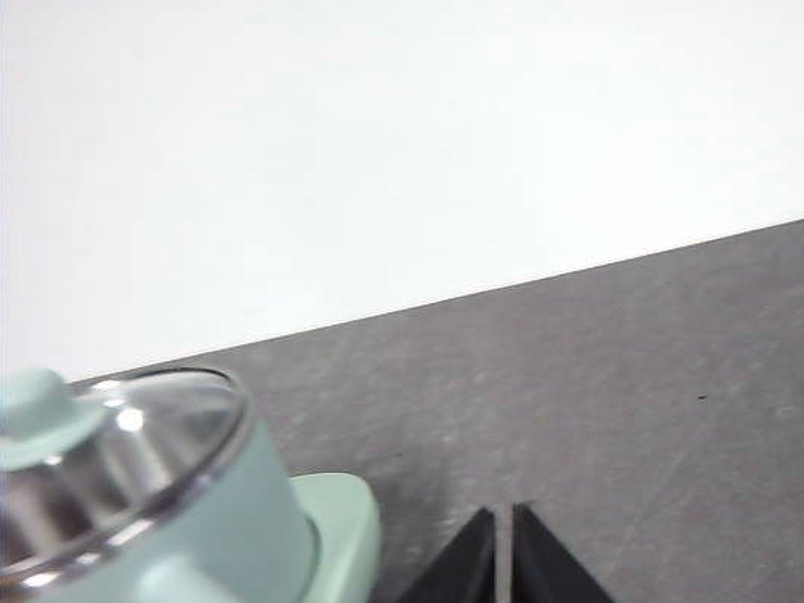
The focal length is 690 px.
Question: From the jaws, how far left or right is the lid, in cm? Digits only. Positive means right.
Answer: -17.4

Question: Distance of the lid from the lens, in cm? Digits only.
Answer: 30.2

